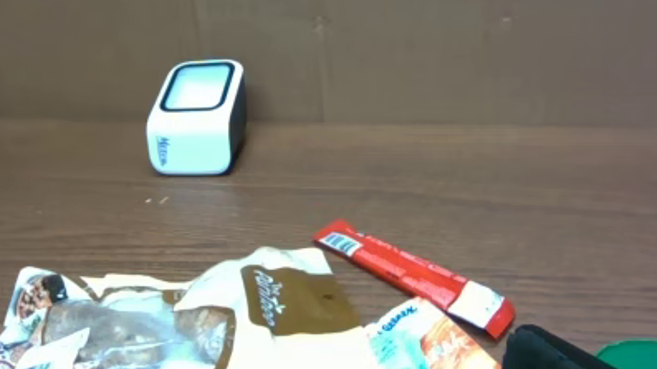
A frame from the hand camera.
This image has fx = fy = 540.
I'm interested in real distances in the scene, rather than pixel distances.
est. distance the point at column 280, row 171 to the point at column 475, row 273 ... 23.0 centimeters.
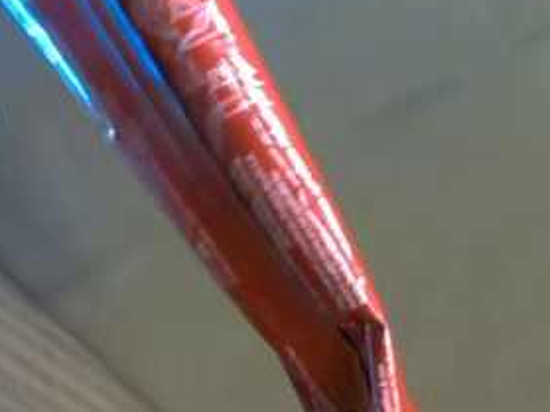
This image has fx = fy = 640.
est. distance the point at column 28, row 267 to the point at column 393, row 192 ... 16.5 centimeters.
